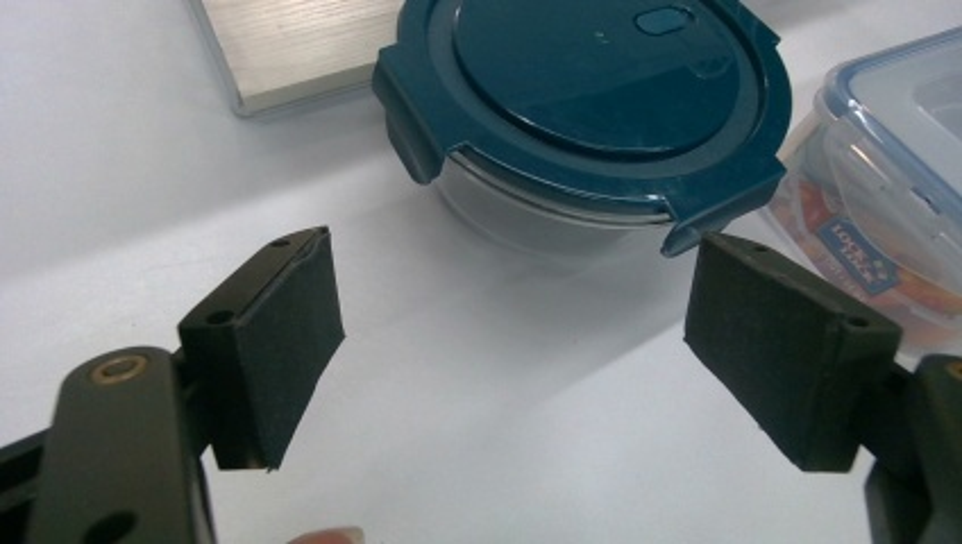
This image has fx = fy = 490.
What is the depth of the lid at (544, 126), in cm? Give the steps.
Physical size ≈ 14.0 cm
Edges: (389, 126), (786, 126)
Size in the image = 786 − 389 = 397 px
Distance from the camera = focal length × physical size / size in the image = 490 × 14.0 / 397 = 17.3 cm
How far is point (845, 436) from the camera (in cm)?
7.8
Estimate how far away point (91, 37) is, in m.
0.242
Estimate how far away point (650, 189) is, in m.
0.153
